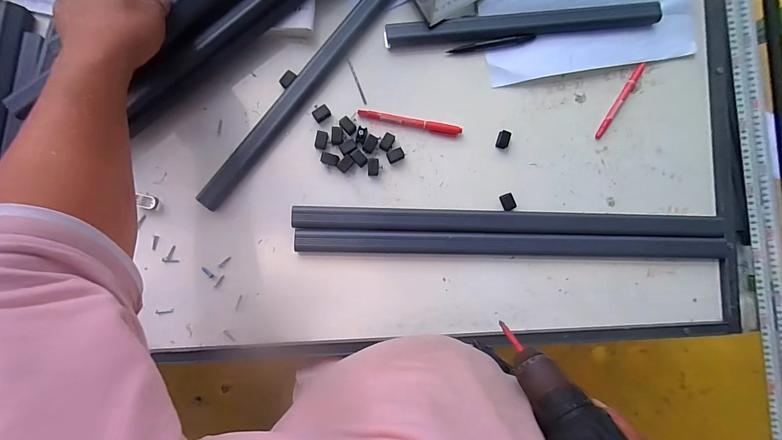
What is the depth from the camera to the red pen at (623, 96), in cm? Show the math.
Edges: (644, 62), (596, 139)
Physical size across the line of sight: about 12.4 cm
Size in pixels = sqrt((644 - 596)^2 + (139 - 62)^2) = 91 px
Focal length: about 350 px
Depth = focal length * physical size / size in pixels = 350 * 12.4 / 91 = 47.7 cm
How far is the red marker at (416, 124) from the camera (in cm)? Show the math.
Edges: (356, 111), (462, 132)
Physical size across the line of sight: about 14.2 cm
Size in pixels = sqrt((462 - 356)^2 + (132 - 111)^2) = 108 px
Depth = focal length * physical size / size in pixels = 350 * 14.2 / 108 = 46.0 cm
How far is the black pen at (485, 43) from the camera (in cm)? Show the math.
Edges: (446, 51), (536, 36)
Physical size across the line of sight: about 12.4 cm
Size in pixels = sqrt((536 - 446)^2 + (51 - 36)^2) = 91 px
Depth = focal length * physical size / size in pixels = 350 * 12.4 / 91 = 47.7 cm
